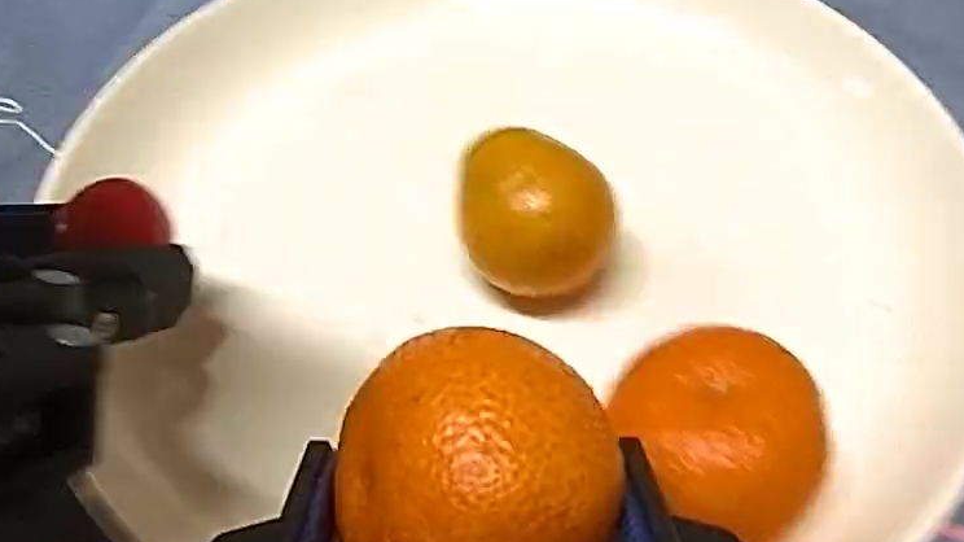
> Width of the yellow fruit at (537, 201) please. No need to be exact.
0.04 m
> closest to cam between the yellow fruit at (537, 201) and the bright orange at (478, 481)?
The bright orange
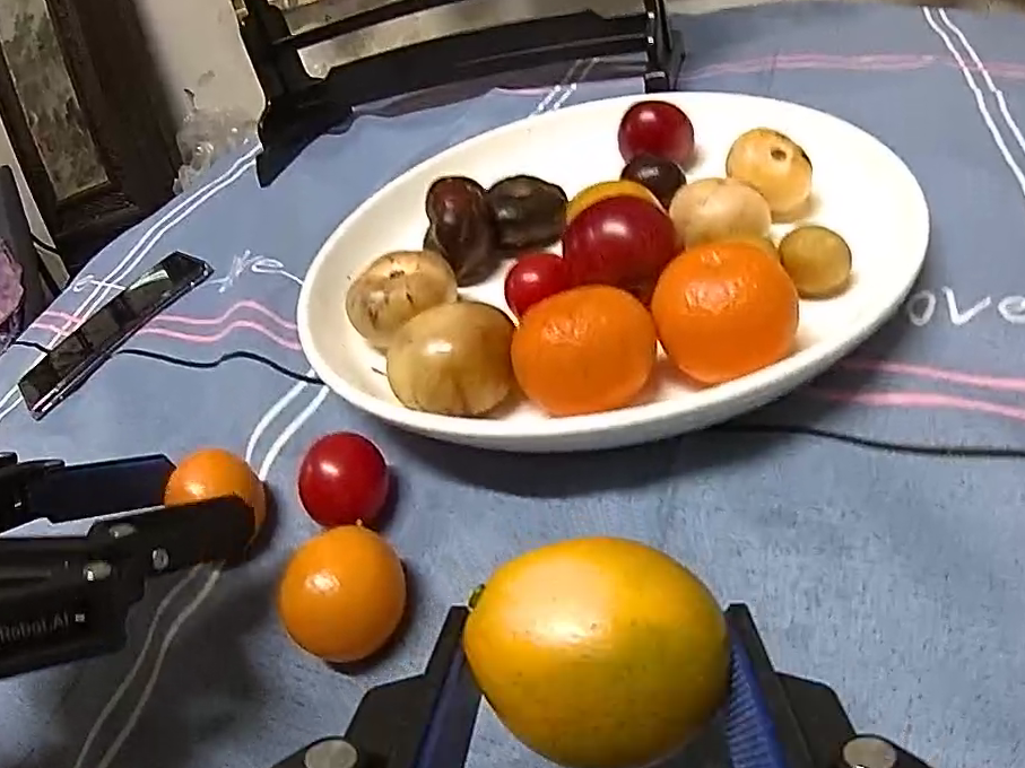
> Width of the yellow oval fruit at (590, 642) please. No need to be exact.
0.04 m
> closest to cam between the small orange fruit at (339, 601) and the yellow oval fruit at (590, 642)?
The yellow oval fruit
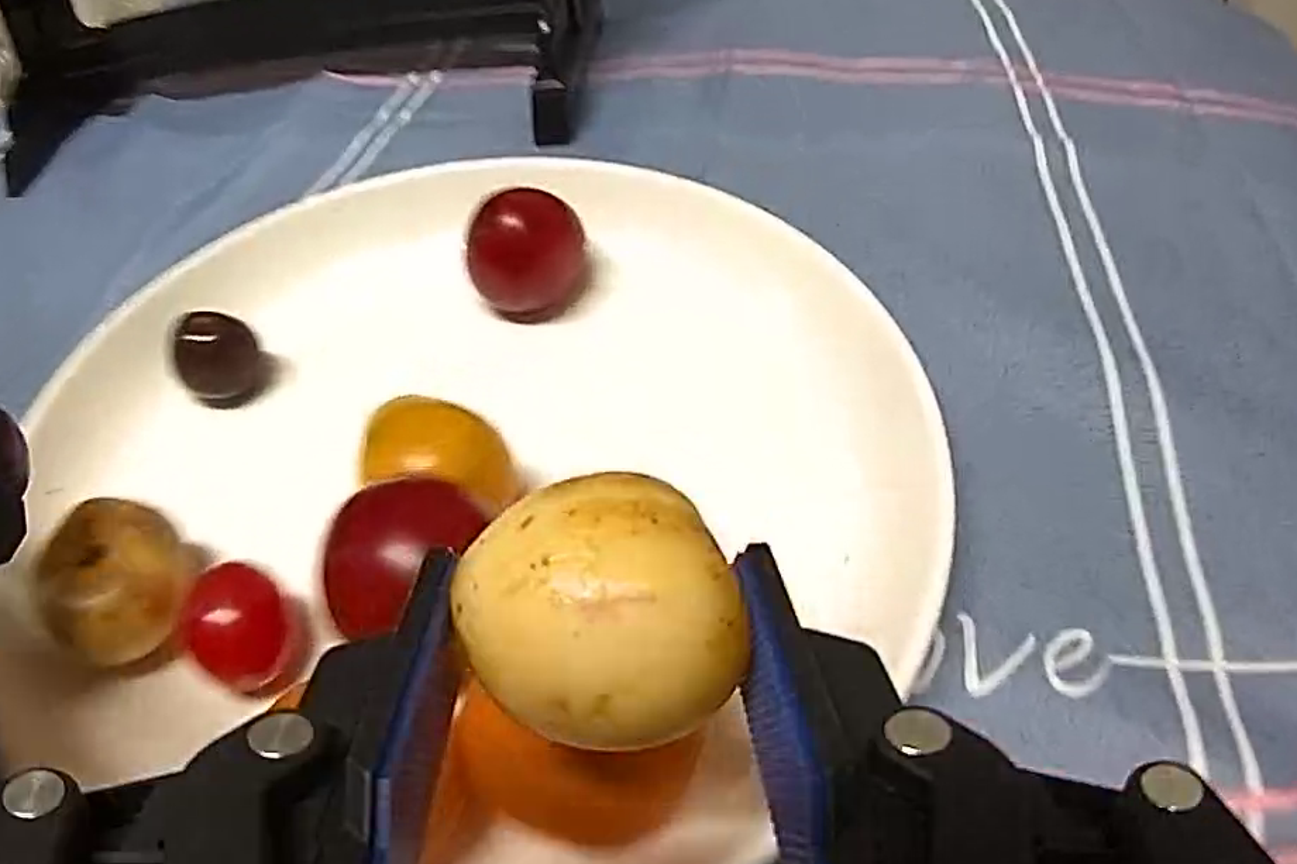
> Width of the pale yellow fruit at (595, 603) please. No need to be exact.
0.03 m
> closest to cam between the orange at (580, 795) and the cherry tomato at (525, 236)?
The orange
